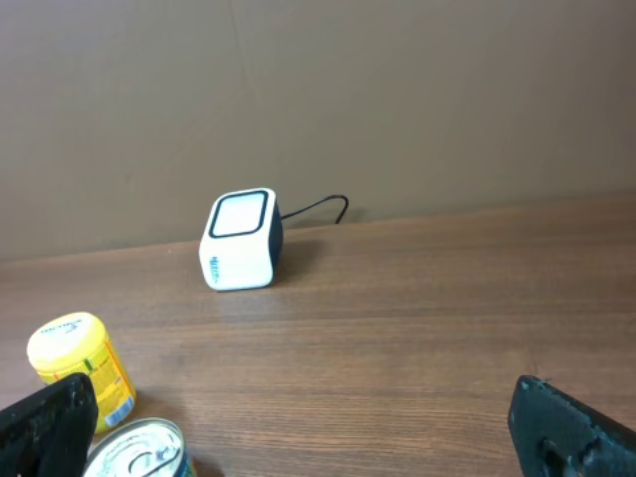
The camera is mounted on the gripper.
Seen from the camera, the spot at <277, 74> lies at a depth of 585mm.
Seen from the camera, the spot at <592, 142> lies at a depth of 556mm.
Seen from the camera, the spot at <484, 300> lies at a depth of 421mm.
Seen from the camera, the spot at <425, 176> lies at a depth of 613mm.
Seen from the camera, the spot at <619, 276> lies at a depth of 414mm.
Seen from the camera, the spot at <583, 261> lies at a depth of 446mm.
